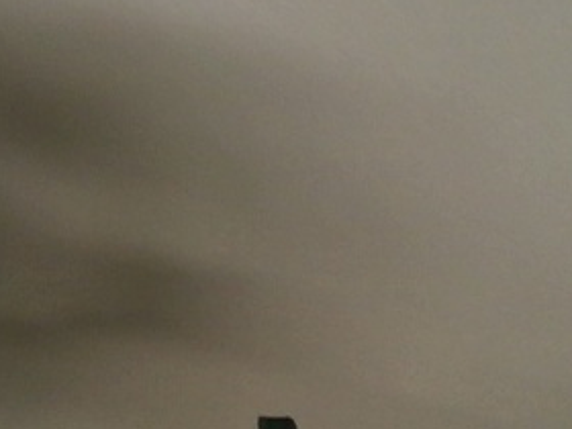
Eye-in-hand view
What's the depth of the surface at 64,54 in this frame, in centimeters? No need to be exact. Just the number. 22
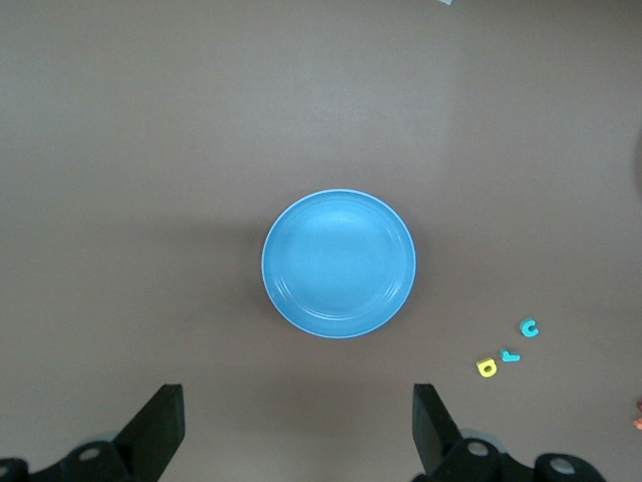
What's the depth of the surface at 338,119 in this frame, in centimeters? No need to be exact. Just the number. 48
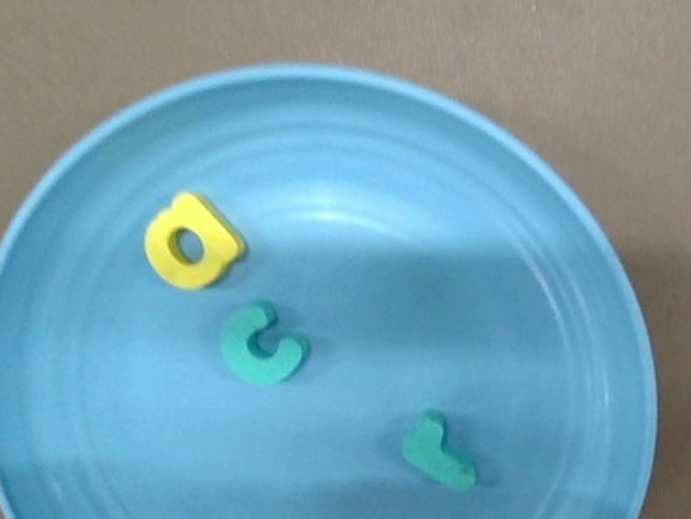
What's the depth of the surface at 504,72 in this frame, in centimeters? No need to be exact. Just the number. 21
